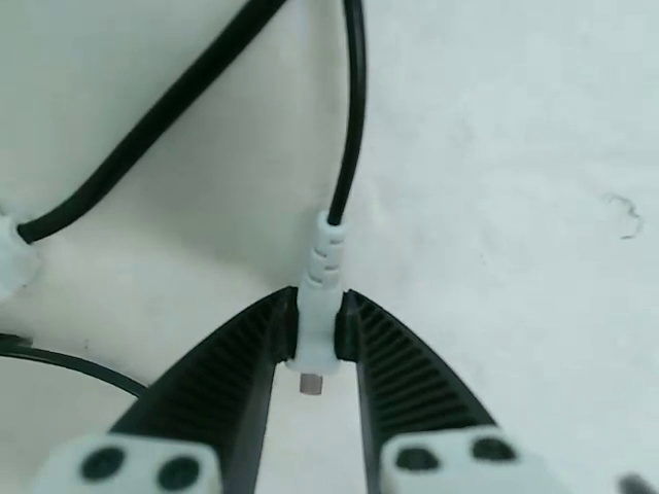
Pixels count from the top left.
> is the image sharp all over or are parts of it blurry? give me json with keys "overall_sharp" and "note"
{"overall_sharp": false, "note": "the image is soft, and the bottom corners are especially blurry"}
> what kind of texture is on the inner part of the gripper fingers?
ridges or ribbed lines
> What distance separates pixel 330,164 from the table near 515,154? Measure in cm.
4.3
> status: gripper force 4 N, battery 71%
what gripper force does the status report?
4 N
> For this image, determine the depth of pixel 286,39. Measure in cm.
9.3
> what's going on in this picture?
a gripper with two black fingers is holding a white cable connector over a pale surface, with more black cables nearby.
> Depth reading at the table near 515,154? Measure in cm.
10.6
